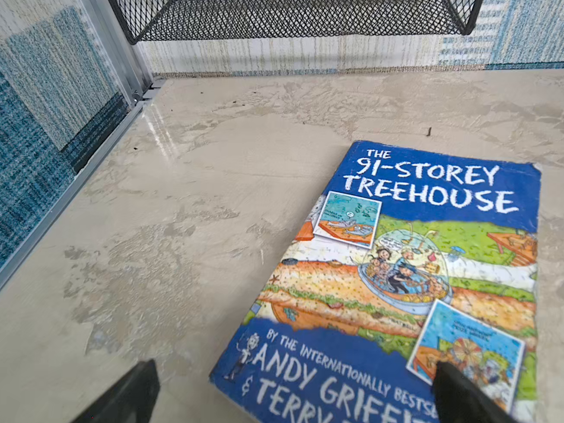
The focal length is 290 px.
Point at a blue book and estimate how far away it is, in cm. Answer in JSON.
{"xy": [416, 235], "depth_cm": 18.0}
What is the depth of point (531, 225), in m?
0.17
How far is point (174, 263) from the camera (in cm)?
21.3
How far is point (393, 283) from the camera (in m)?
0.16
